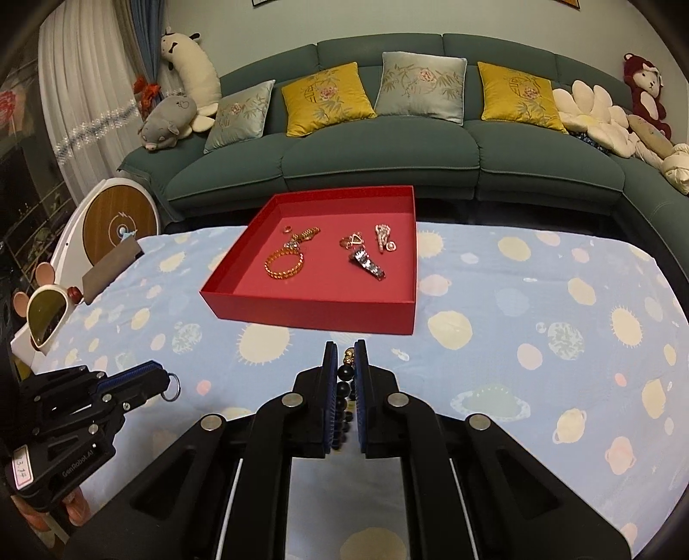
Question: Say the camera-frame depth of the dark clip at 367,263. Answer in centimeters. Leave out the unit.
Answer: 32.8

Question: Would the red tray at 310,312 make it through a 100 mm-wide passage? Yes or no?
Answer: no

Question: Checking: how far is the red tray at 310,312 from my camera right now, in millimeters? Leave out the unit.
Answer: 254

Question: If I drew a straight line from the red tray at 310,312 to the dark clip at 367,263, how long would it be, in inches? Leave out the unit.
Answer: 4.3

